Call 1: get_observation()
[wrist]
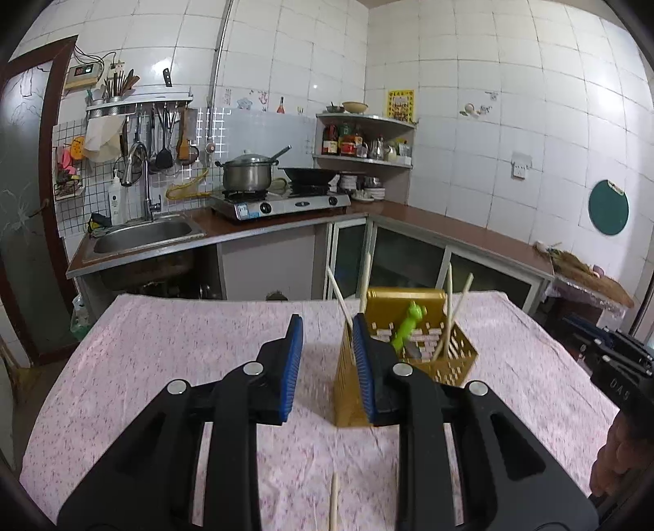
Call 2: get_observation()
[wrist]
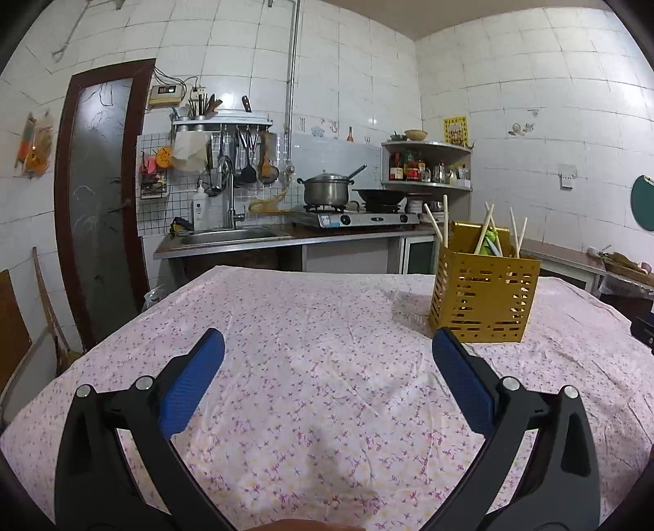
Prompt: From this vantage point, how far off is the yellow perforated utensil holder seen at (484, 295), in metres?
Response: Roughly 0.291 m.

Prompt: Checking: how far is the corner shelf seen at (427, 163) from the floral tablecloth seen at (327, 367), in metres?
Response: 2.019 m

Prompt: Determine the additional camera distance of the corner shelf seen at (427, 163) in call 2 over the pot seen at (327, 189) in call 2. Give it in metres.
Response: Looks like 0.587 m.

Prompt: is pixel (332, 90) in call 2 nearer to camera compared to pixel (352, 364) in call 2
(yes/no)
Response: no

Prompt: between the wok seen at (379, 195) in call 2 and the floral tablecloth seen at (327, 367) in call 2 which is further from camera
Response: The wok is the more distant one.

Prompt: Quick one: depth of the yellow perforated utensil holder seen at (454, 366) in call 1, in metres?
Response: I'd say 0.236 m.

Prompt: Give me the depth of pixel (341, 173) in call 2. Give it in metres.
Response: Pixel (341, 173) in call 2 sits about 1.734 m away.

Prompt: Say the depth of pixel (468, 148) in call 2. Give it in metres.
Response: Around 1.666 m.

